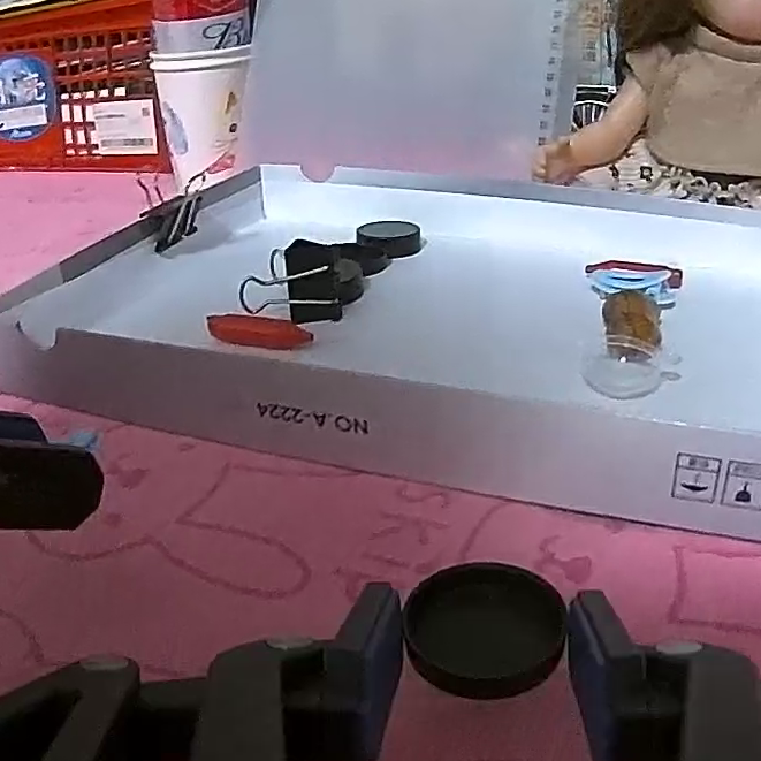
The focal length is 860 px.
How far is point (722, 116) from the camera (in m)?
0.45
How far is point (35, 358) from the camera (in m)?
0.28
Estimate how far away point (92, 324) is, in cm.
33.8
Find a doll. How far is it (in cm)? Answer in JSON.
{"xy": [752, 27], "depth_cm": 41.1}
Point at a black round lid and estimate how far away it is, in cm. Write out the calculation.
Position in the image: (482, 630)
Endpoints: (485, 562), (485, 698)
Size in the image = 698 - 562 = 136 px
Actual size ≈ 2.6 cm
Depth = focal length * actual size / size in the image = 860 * 2.6 / 136 = 16.4 cm
